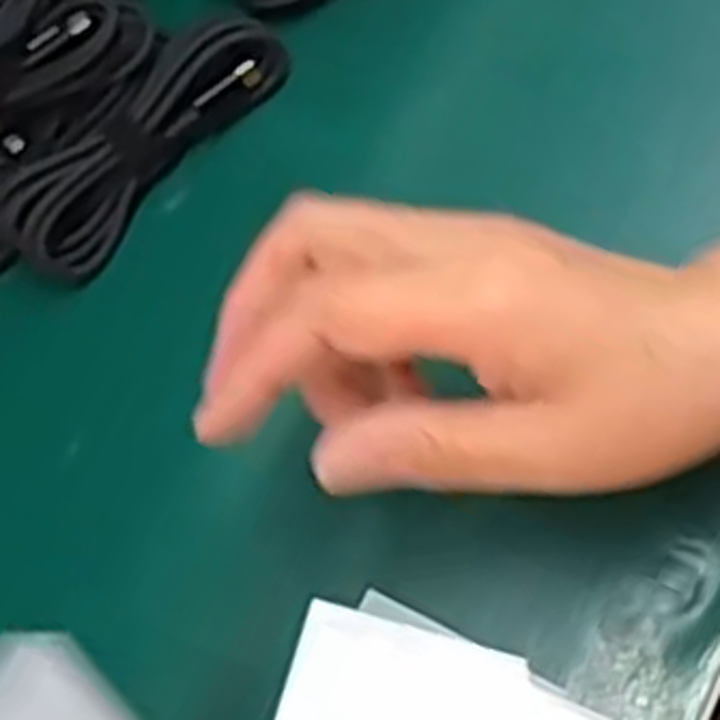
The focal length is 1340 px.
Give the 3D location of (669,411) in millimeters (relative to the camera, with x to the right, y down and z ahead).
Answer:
(77, 13, 327)

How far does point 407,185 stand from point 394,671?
0.566 ft

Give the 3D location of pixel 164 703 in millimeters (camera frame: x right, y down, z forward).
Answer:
(-69, 123, 490)

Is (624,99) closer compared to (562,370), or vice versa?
(562,370)

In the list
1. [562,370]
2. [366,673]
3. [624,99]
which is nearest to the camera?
[562,370]

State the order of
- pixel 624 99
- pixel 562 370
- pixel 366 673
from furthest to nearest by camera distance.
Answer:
pixel 624 99
pixel 366 673
pixel 562 370

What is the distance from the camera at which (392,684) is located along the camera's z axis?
1.338 feet

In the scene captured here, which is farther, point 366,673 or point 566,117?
point 566,117

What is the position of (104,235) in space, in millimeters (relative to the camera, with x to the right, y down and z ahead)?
(-86, -42, 468)

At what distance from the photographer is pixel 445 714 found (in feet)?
1.317

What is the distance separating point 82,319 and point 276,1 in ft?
0.449

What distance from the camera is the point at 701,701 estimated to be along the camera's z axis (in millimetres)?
385

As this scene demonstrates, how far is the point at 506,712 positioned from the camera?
1.298ft

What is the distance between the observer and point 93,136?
0.458 meters

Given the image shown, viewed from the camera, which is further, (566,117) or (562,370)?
(566,117)

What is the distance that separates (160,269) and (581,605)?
0.669 ft

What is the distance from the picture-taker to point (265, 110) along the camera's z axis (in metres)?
0.486

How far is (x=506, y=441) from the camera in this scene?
32.2cm

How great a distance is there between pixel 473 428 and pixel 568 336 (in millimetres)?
32

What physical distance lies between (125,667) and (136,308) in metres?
0.131

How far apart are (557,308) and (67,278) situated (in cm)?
20.9

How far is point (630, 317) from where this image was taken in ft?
1.050

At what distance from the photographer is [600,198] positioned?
0.462m
